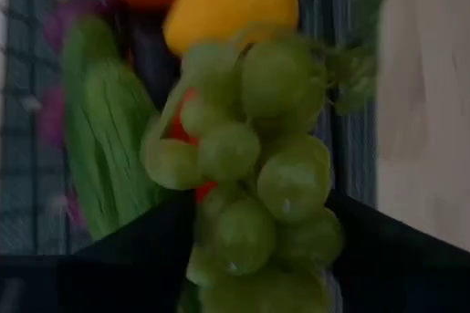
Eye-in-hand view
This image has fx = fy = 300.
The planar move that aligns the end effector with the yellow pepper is 1.9 centimeters left and 7.1 centimeters up.
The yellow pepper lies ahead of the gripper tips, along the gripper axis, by 5.4 centimeters.
